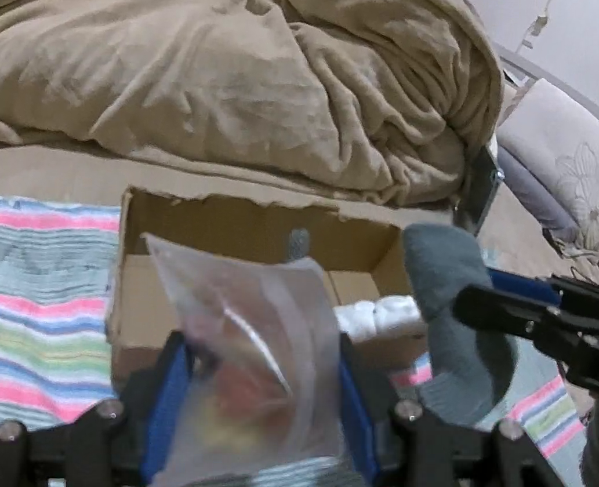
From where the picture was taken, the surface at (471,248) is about 7 inches away.
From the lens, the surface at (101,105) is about 14 inches away.
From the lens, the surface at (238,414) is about 4 inches away.
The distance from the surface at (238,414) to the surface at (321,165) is 17 inches.
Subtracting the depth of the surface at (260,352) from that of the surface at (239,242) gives 8 inches.
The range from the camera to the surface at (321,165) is 20 inches.
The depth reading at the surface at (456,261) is 7 inches.
